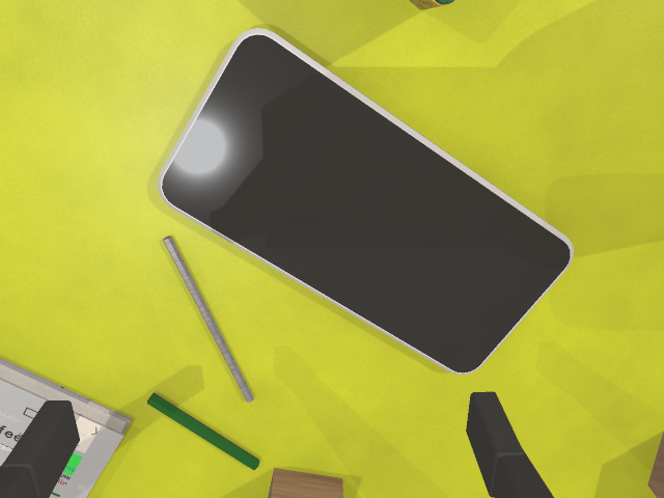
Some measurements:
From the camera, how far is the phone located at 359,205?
204 mm
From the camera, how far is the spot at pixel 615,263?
223 mm
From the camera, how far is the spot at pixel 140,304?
226 mm
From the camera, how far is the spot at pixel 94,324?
228 mm
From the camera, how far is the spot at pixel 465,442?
254 mm
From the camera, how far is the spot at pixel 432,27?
190 mm
